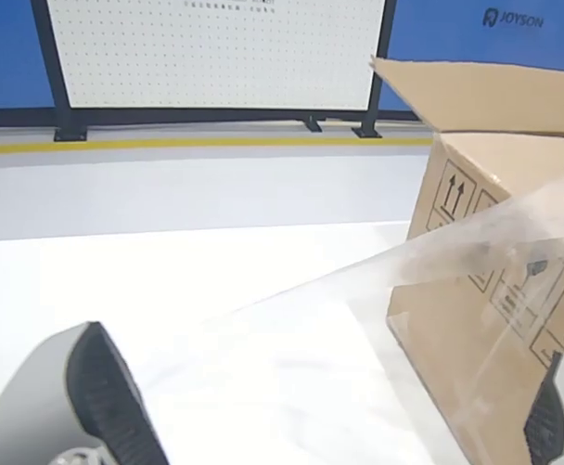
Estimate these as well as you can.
Please report the distance between the lens and the spot at column 206, row 87. Roughly is fine. -> 239cm.
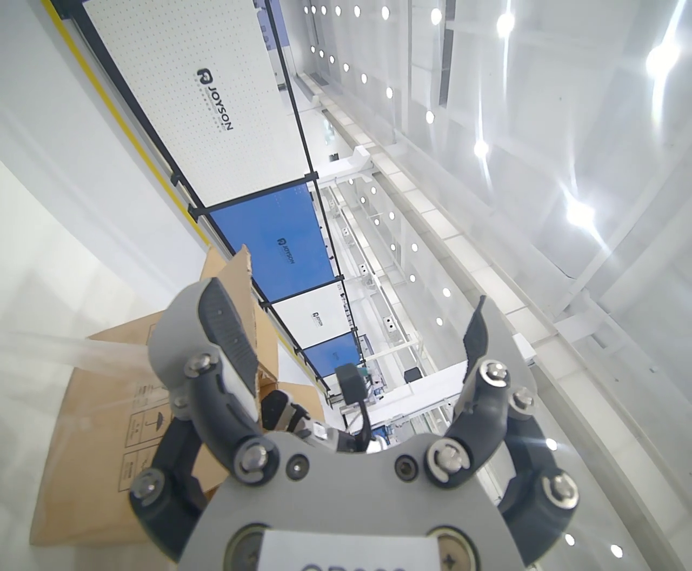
Please report the distance between the lens and the spot at column 368, row 221. Roughly is fine. -> 1124cm.
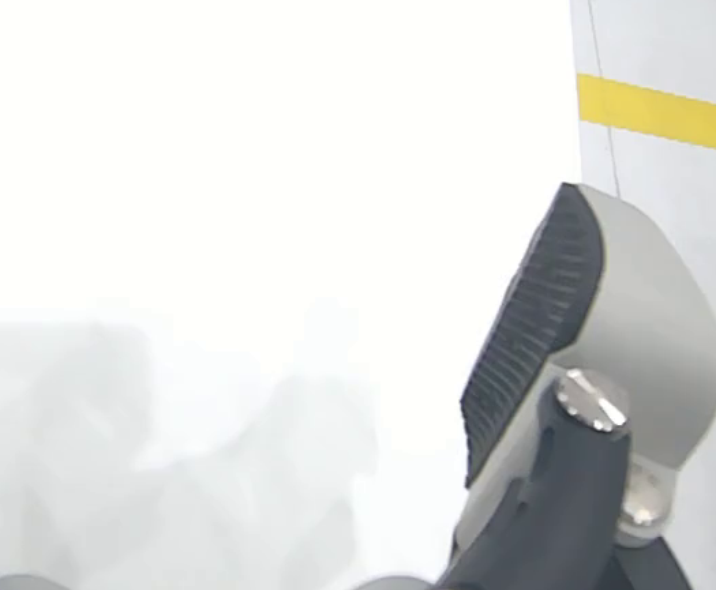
Please report the distance between the lens and the spot at column 453, row 109. Roughly is fine. -> 26cm.
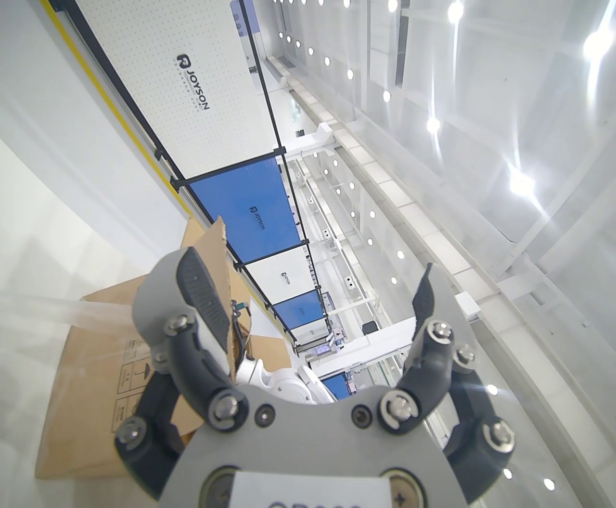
Please report the distance between the lens and the spot at column 347, row 146. Roughly is fine. -> 1010cm.
